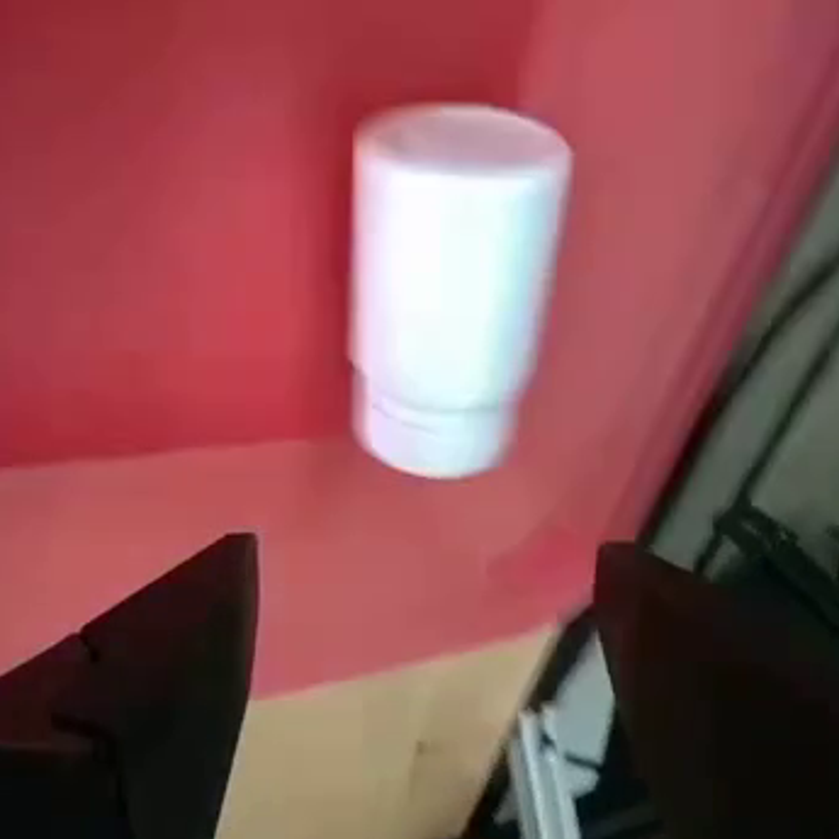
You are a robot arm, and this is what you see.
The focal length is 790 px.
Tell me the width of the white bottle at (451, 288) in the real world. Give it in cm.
Roughly 4 cm
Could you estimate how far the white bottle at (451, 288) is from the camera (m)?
Roughly 0.15 m
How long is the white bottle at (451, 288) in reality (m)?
Roughly 0.08 m
